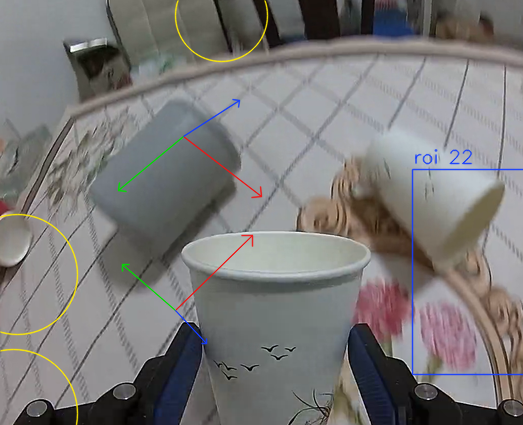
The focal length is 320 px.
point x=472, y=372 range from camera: 0.144 m.
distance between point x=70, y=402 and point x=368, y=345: 0.234 m.
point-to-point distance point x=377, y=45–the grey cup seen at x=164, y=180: 0.356 m.
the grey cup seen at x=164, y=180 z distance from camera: 0.210 m.
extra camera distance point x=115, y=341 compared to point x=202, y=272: 0.113 m.
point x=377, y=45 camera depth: 0.379 m.
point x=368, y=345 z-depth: 0.091 m.
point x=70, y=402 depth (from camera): 0.182 m.
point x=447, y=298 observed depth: 0.177 m.
